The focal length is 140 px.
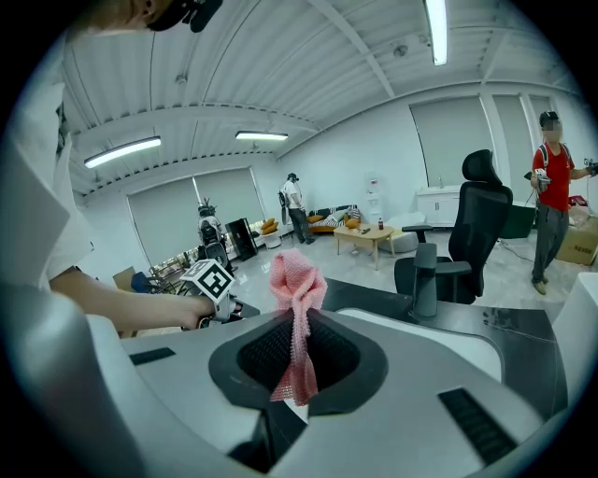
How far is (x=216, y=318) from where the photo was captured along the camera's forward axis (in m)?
0.23

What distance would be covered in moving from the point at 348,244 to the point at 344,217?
68.7 centimetres

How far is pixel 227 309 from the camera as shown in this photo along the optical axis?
0.814 ft

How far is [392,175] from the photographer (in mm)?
2509

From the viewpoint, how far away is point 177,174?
254.1cm

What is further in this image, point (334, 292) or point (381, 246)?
point (381, 246)

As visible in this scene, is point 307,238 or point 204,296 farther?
point 307,238

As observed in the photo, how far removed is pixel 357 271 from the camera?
1.82m

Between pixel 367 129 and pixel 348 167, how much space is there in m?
0.98

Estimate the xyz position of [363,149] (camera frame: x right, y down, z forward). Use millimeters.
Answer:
(1371, -2031, 2715)

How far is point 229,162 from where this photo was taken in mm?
3386

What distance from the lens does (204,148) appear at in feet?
8.23

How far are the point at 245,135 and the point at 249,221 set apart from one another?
245.9 centimetres

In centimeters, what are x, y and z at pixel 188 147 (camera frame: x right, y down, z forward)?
(-239.1, -195.1, 215.3)

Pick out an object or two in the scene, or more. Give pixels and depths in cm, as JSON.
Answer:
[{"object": "bunched pink cloth", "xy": [297, 279], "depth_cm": 10.3}]

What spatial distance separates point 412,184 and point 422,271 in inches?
121.78

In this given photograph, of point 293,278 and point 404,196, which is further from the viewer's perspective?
point 404,196

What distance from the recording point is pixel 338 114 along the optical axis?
2.54 meters
